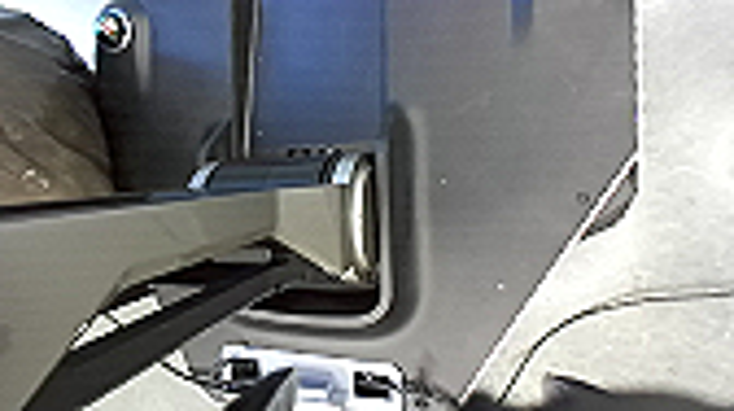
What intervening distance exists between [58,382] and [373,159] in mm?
292

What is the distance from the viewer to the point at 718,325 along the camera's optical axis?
1.863 feet

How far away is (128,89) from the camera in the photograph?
0.510m

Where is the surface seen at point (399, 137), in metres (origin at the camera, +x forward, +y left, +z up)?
(0.395, -0.034, 0.068)

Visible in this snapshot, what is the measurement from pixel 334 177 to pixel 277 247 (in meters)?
0.078

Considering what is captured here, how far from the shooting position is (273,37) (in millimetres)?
483

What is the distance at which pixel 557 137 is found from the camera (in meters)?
0.358

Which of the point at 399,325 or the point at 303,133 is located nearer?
the point at 399,325

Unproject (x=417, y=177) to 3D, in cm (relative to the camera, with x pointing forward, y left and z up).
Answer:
(38.9, -5.0, 2.8)

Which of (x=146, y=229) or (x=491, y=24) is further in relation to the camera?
(x=491, y=24)

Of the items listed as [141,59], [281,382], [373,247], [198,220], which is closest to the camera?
[281,382]

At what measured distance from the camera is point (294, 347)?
43.5 cm

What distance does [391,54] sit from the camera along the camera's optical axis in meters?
0.401

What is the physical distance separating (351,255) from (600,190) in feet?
0.743

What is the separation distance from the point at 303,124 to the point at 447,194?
192 mm

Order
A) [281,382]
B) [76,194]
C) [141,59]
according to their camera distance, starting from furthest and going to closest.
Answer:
[141,59] > [76,194] > [281,382]

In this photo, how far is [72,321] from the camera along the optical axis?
0.416 feet

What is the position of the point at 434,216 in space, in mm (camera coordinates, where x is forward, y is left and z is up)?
(384, -67, -11)

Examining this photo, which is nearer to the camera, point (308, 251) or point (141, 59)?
point (308, 251)

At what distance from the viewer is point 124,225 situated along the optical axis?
0.146 m

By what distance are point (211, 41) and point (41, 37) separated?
23.8cm

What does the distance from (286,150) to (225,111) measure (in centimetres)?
9.0

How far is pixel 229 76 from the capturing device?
1.545 ft
